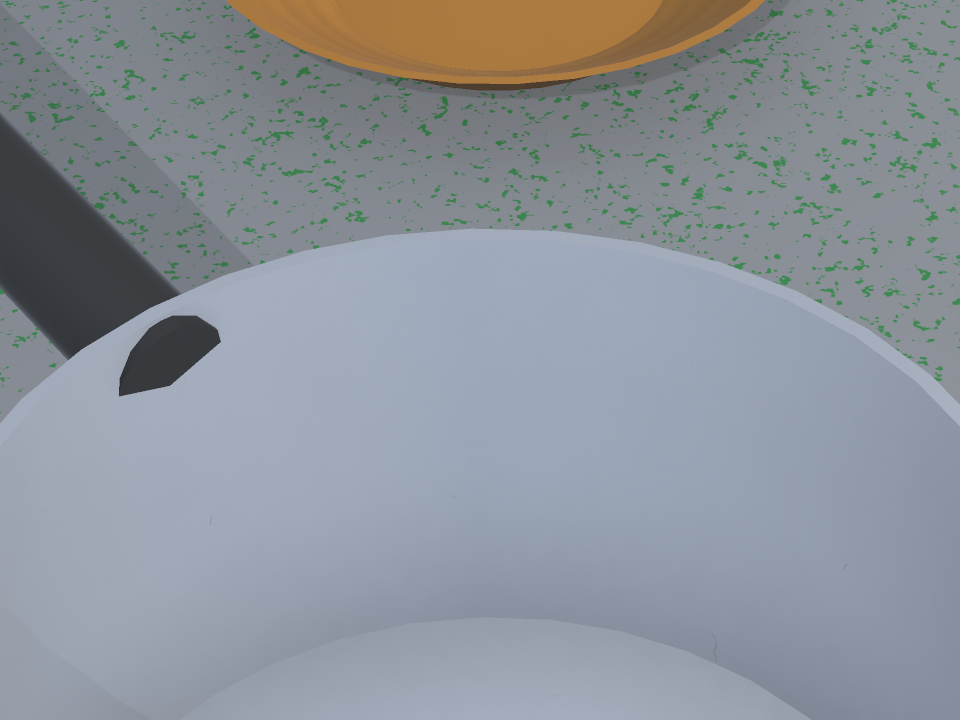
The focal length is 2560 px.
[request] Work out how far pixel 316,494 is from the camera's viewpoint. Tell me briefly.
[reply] 473 mm.
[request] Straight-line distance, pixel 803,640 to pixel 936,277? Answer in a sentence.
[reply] I'd say 144 mm.
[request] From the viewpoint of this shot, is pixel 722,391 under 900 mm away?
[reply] yes
